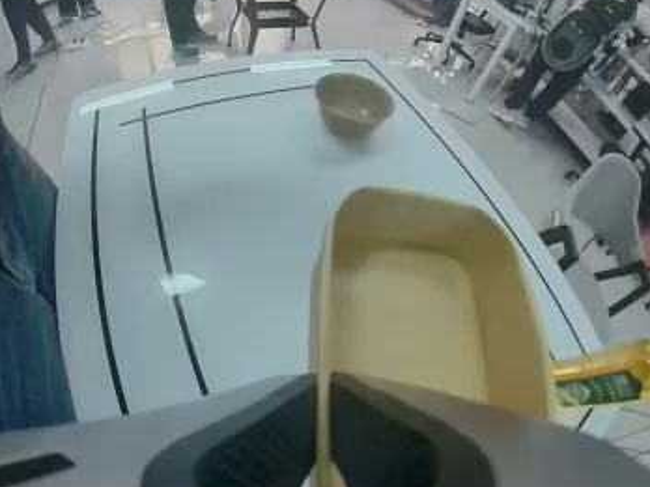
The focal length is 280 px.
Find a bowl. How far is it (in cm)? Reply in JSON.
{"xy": [352, 103], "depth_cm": 41.6}
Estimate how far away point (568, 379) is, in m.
0.23
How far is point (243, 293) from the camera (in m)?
0.27
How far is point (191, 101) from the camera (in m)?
0.39
